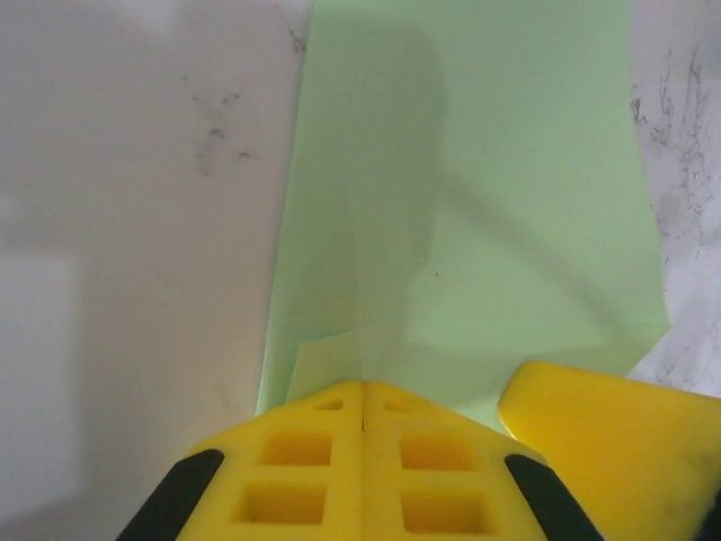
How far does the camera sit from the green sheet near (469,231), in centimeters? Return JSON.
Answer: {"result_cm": 10.6}
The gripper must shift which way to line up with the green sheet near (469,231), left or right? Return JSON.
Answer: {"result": "right"}
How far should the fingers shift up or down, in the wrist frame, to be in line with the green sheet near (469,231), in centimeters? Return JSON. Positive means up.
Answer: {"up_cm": 2.8}
